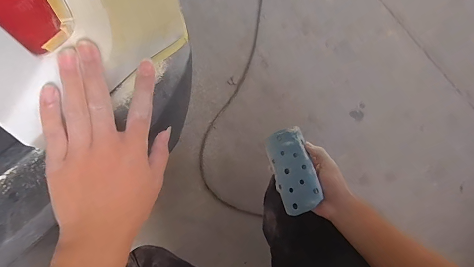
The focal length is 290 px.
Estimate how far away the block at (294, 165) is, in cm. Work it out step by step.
Edge pixels: (278, 130), (307, 211)
Physical size ≈ 15.3 cm
Size in the image = √((307 − 278)² + (211 − 130)²) = 86 px
Depth = focal length × physical size ÷ size in the image = 290 × 15.3 ÷ 86 = 51.6 cm
